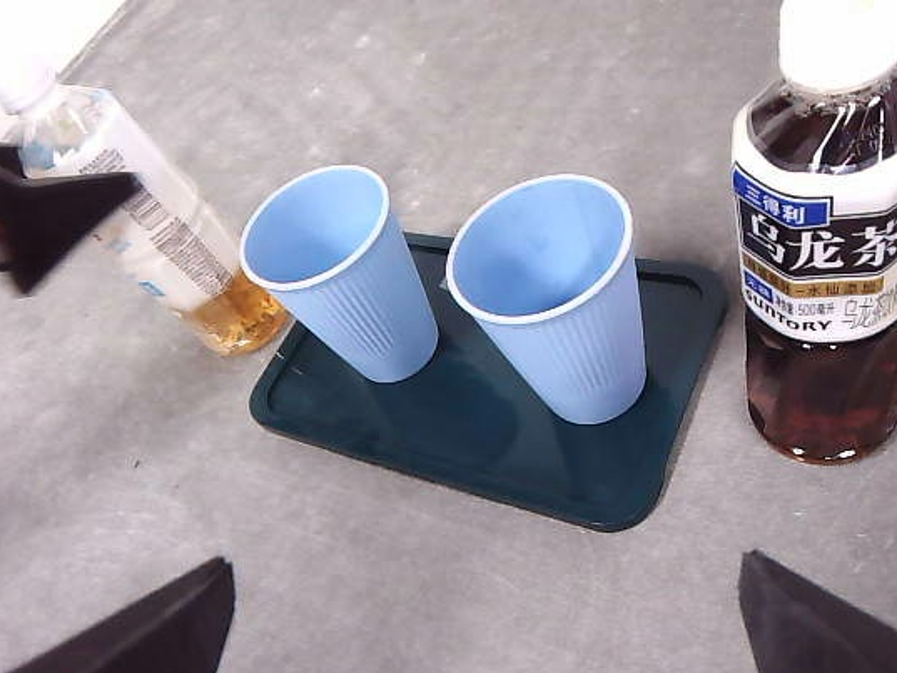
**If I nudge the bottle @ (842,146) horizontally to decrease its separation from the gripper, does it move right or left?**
Left

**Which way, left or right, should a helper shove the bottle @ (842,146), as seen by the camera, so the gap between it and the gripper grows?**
Right

